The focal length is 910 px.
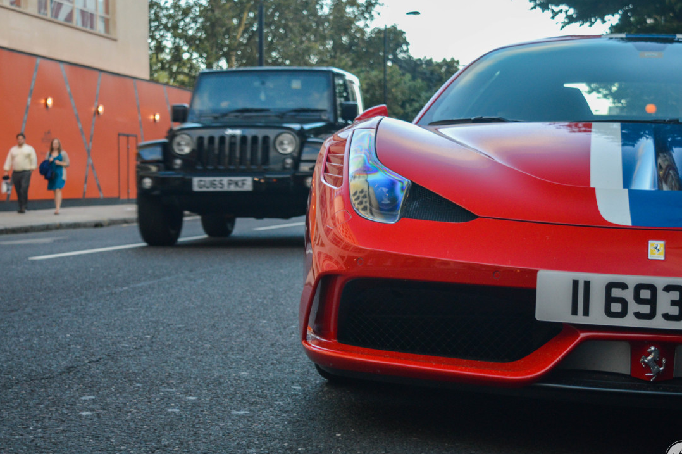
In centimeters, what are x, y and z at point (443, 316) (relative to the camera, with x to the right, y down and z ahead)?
(28, 25, 248)

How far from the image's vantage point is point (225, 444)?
2576mm

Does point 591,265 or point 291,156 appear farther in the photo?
point 291,156

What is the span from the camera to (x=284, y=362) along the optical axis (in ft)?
12.2

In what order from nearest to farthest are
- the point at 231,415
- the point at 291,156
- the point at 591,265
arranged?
the point at 591,265
the point at 231,415
the point at 291,156

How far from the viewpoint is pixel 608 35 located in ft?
13.0

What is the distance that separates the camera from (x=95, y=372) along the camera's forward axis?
353 centimetres

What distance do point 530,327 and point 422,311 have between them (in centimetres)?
30

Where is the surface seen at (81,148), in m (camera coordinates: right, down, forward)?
(-6.72, -2.03, 23.54)

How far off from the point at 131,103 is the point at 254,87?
668 inches

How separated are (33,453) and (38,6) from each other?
946 inches

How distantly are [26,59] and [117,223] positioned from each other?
6.06m

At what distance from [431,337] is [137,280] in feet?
14.2

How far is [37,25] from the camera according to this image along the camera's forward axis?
24.2m

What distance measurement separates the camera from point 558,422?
9.09 ft

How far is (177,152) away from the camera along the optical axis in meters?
9.11

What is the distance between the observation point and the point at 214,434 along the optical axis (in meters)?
2.68

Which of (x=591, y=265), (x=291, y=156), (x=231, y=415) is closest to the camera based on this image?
(x=591, y=265)

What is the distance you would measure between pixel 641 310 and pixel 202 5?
41.0 metres

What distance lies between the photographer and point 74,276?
266 inches

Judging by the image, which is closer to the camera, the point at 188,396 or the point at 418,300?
the point at 418,300

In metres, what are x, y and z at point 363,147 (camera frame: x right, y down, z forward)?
(0.07, -0.25, 2.87)
